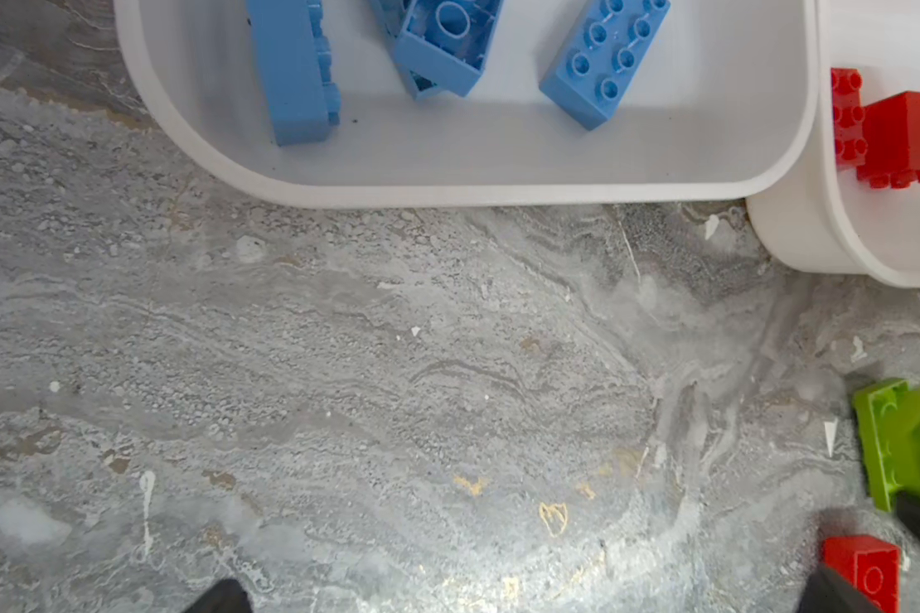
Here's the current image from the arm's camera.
From what you can see on screen, is the small square red plastic brick at (863, 556) up or down from the red lego at (907, 121)?
down

Based on this photo, does the end effector appear right of the small square red plastic brick at (863, 556)?
no

Looking at this photo, which direction (right or left) should the gripper shift to avoid the red lego at (907, 121)?
left

